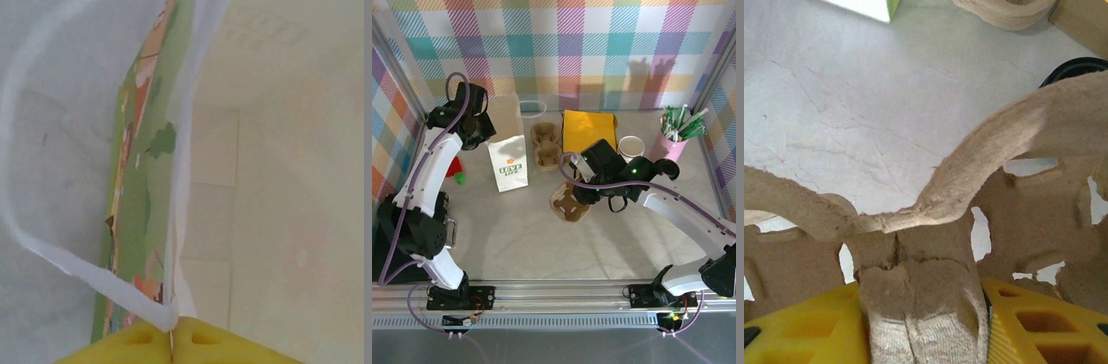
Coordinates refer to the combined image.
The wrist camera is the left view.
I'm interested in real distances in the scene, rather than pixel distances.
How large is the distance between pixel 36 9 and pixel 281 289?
1.001 ft

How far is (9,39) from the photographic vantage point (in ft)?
1.126

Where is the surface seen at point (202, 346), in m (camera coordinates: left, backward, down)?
(-0.003, -0.075, 0.029)

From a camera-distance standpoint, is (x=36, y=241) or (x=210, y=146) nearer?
(x=36, y=241)

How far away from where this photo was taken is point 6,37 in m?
0.343

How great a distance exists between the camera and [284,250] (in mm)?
321

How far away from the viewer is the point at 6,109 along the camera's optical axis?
33.5cm

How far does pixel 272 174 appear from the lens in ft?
1.087

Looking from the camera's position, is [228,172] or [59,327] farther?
[228,172]

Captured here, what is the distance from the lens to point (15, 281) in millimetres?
321

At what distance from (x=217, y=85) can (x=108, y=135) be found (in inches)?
3.89

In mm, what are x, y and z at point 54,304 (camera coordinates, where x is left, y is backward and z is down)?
(99, -325, 96)

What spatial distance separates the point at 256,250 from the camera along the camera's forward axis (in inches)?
13.36

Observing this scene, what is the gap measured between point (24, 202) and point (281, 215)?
0.202 m

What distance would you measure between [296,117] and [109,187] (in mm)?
157

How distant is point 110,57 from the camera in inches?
14.22

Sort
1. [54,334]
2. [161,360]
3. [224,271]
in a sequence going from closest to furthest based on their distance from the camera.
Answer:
[161,360]
[54,334]
[224,271]
